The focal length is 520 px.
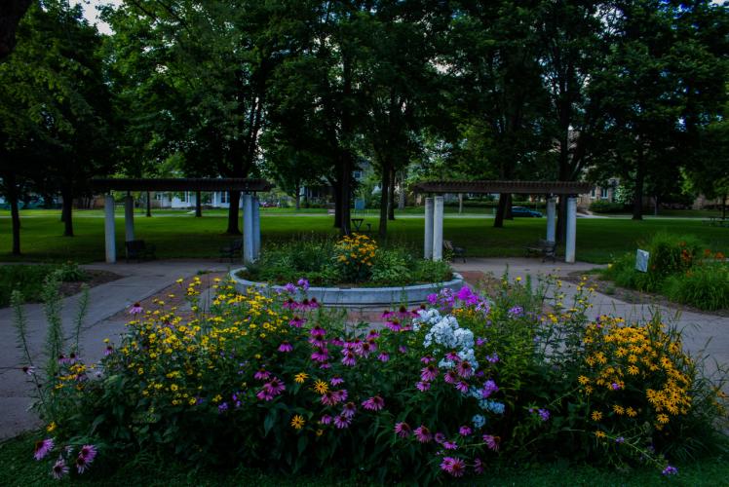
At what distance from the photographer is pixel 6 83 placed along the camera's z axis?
11820 millimetres

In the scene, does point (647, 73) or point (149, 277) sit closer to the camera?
point (149, 277)

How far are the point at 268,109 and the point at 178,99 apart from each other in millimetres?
4629

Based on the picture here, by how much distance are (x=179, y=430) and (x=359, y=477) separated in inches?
48.6

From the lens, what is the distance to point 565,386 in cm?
372

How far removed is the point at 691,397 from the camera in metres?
3.82

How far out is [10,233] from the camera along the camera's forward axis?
2895 cm

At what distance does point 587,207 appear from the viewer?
6575 cm

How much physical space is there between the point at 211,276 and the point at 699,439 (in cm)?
1232

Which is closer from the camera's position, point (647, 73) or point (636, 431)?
point (636, 431)

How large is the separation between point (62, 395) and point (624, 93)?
20629 millimetres

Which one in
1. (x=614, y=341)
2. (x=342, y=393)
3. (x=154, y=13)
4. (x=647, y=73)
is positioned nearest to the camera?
(x=342, y=393)

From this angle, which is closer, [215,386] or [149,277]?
[215,386]

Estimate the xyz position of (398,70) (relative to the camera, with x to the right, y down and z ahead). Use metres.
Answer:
(1.35, -6.95, 20.77)

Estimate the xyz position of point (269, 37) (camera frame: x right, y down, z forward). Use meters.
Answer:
(-3.96, -8.60, 21.56)

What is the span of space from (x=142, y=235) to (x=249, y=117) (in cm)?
920

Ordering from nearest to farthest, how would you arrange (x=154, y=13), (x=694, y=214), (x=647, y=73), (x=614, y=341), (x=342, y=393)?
(x=342, y=393) < (x=614, y=341) < (x=154, y=13) < (x=647, y=73) < (x=694, y=214)

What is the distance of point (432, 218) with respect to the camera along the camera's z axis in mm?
19125

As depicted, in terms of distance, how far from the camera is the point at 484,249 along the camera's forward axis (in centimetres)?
2166

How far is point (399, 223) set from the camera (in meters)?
37.8

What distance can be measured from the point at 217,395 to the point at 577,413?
2515 millimetres

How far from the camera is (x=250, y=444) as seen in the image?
3.38 m

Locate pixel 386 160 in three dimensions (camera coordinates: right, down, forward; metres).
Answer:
(0.98, -3.74, 23.22)
